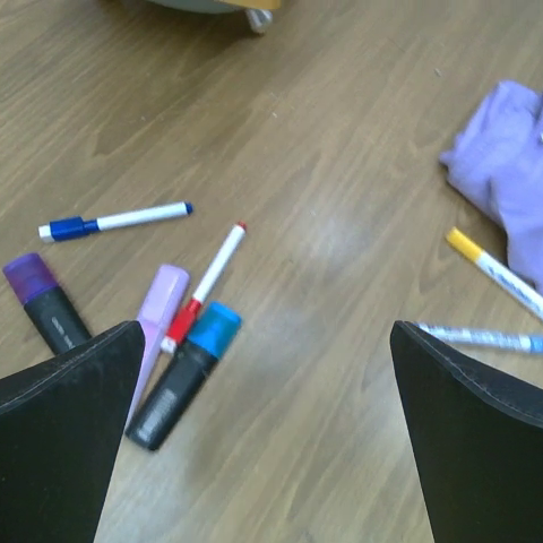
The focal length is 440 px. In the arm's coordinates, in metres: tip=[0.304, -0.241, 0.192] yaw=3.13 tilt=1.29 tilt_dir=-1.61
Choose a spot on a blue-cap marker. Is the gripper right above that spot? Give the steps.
Blue-cap marker: at (67, 229)
Spot straight below the gripper: (255, 403)
Error right in the image ≈ -0.142 m
Error up in the image ≈ 0.121 m
Image right, in the arm's axes = (cos(yaw), sin(yaw)) = (cos(3.13), sin(3.13)) = (-1.000, 0.012)
Image up, in the arm's axes = (-sin(yaw), cos(yaw)) = (-0.012, -1.000)
Move = error right × image right + error up × image up = -0.142 × (-1.000, 0.012) + 0.121 × (-0.012, -1.000) = (0.141, -0.123) m
Target = tip + move = (0.304, -0.241) + (0.141, -0.123) = (0.445, -0.364) m
Distance to move = √(0.141² + (-0.123)²) = 0.187 m
Lined up (within 0.02 m)? 0.187 ≥ 0.02, so no
